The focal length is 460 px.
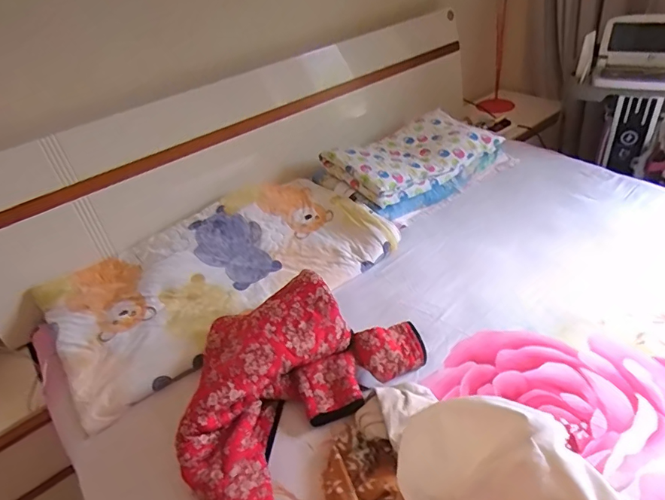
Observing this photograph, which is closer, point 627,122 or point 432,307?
point 432,307

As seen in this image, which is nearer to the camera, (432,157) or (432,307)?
(432,307)

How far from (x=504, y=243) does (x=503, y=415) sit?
1133 mm

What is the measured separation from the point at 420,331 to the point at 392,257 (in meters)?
0.28

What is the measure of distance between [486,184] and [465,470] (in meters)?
1.45

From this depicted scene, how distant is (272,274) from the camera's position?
4.237ft

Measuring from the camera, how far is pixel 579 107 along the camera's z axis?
79.10 inches

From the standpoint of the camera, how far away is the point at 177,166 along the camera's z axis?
1.40m

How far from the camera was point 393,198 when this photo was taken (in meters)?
1.42

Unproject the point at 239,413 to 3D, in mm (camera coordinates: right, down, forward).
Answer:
(-186, 328, 927)

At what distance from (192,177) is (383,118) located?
829mm

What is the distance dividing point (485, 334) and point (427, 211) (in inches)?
22.74

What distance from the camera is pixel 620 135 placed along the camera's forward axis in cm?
177.5

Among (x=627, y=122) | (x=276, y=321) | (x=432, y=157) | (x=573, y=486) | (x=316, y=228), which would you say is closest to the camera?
(x=573, y=486)

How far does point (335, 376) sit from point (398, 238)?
1.715ft

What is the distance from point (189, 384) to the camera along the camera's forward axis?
3.552 feet

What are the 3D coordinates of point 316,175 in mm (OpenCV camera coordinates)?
(-56, -257, 1601)

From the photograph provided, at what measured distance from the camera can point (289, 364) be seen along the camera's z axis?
947mm

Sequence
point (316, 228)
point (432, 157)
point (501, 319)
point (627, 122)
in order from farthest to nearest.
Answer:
point (627, 122)
point (432, 157)
point (316, 228)
point (501, 319)

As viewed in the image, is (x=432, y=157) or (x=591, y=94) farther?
(x=591, y=94)

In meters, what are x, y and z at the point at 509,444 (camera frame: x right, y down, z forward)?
(0.109, 0.120, 0.286)

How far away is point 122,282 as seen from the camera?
133.7 cm

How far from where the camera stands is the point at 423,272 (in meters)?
1.27
